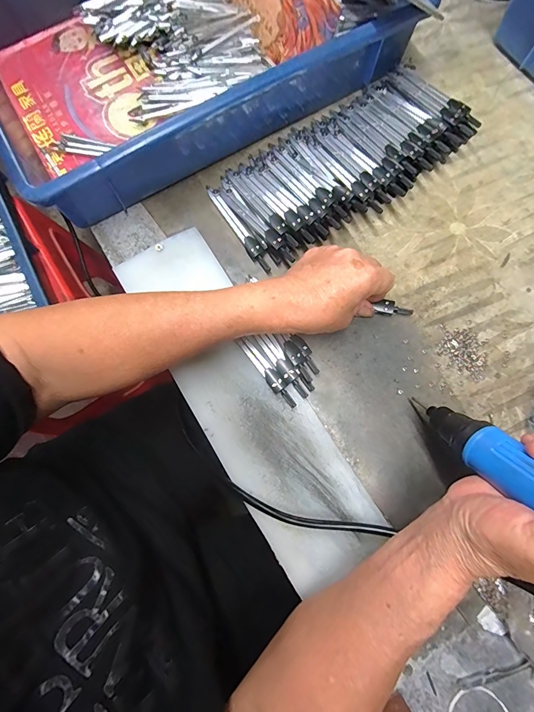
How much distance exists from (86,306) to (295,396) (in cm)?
18.4

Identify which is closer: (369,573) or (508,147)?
(369,573)

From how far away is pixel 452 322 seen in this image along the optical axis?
338mm

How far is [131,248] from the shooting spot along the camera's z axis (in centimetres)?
36.0

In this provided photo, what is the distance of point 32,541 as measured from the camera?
0.20 meters

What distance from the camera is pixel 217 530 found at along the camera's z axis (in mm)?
404

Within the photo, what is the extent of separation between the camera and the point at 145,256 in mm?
348

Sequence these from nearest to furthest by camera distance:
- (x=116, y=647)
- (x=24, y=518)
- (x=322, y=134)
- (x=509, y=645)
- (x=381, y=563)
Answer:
1. (x=116, y=647)
2. (x=24, y=518)
3. (x=381, y=563)
4. (x=509, y=645)
5. (x=322, y=134)

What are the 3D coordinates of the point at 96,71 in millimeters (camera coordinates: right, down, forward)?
(-193, -322, 396)

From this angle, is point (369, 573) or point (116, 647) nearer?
point (116, 647)

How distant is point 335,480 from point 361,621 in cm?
9.9

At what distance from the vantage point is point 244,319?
26.1cm

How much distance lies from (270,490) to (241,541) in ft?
0.47

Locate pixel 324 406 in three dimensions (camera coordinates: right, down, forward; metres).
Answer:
(0.053, 0.047, 0.323)

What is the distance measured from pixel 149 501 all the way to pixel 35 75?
0.50m

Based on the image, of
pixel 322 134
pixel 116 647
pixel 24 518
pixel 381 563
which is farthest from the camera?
pixel 322 134

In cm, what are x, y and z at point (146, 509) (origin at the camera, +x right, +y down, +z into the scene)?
(-13.0, 16.6, 37.9)

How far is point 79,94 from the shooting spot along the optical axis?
1.277 ft

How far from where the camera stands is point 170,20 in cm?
36.3

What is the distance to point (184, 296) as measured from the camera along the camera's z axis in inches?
10.48

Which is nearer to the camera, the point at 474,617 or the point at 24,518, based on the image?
the point at 24,518

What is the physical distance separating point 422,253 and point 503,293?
8.6 centimetres

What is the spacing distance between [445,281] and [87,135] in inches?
16.22
